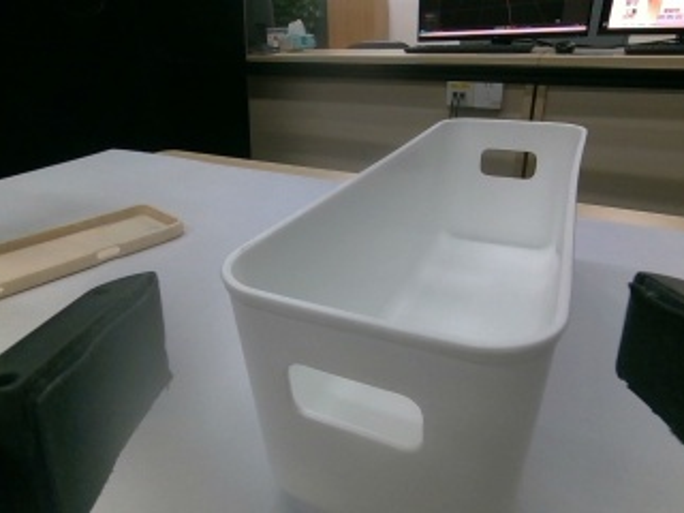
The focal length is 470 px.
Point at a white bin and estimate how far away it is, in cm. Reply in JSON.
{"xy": [400, 289], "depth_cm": 30.0}
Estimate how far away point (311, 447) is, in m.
0.15
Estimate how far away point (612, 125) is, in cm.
133.3
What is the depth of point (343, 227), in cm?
21.3
